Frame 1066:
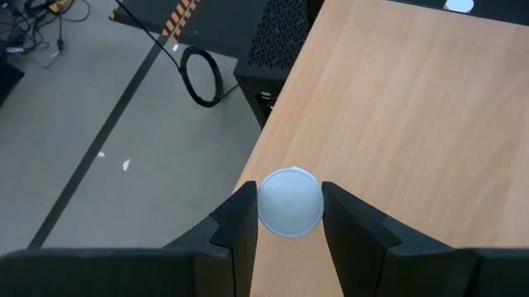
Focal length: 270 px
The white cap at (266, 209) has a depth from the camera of 10 centimeters.
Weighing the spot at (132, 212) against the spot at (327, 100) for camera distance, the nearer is the spot at (327, 100).
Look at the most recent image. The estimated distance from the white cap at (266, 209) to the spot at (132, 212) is 138 centimeters.
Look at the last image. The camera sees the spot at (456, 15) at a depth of 19 centimeters.
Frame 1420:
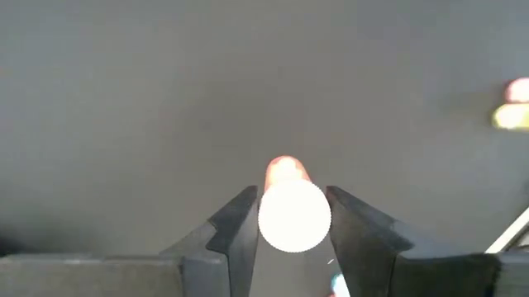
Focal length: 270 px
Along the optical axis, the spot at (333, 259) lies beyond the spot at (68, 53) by 9 centimeters.
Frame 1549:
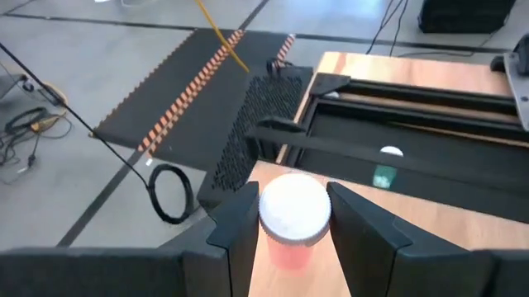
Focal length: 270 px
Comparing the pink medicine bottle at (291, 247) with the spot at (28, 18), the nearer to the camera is the pink medicine bottle at (291, 247).
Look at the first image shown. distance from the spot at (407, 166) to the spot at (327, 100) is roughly 7 centimeters
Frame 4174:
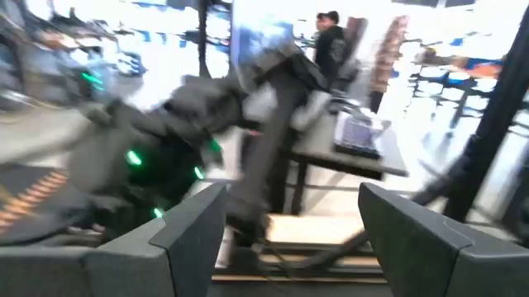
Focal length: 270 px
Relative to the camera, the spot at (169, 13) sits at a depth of 465 centimeters.
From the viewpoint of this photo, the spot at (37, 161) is 234 centimeters away.
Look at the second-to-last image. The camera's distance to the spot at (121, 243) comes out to 128 centimeters.
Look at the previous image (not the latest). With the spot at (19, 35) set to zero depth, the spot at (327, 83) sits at -258 centimeters.
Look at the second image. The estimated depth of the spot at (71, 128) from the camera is 19 centimeters.
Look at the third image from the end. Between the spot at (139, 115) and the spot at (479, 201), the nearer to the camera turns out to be the spot at (139, 115).
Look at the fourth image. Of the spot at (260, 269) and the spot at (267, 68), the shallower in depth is the spot at (267, 68).
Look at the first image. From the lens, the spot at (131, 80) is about 154 centimeters away.
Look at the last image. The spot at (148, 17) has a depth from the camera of 457 centimeters.
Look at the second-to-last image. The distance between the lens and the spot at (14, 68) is 244 centimeters.
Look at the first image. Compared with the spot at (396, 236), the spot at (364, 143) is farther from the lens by 11 centimeters.
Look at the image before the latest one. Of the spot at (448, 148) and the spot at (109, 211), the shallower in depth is the spot at (448, 148).
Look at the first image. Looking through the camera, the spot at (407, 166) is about 17 centimeters away.
